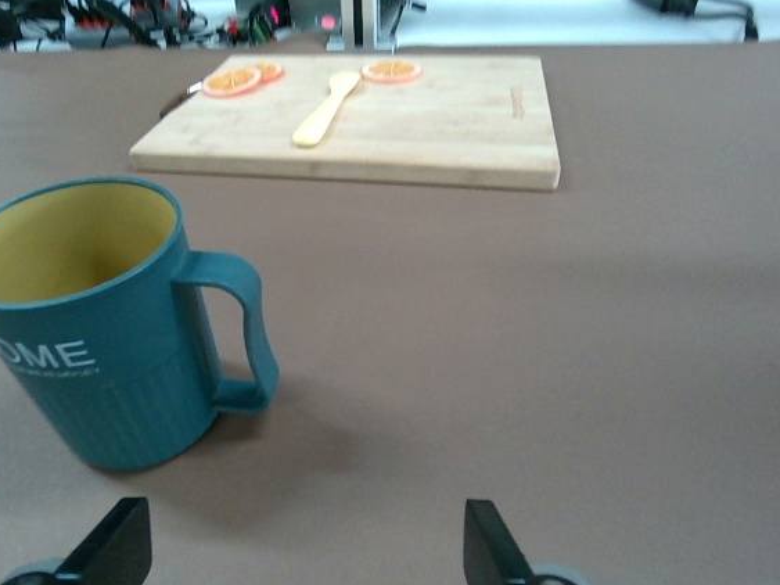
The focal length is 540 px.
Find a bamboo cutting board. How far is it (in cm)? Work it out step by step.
Pixel: (448, 121)
Opposite edges: (177, 105), (552, 124)
Apparent size = √((552 - 177)² + (124 - 105)²) = 375 px
Real size ≈ 32.7 cm
Depth = focal length · real size / apparent size = 540 · 32.7 / 375 = 47.1 cm
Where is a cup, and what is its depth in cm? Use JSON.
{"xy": [82, 322], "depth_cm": 17.0}
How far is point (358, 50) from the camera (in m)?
0.61
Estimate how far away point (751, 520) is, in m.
0.20
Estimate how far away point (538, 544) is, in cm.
19.6
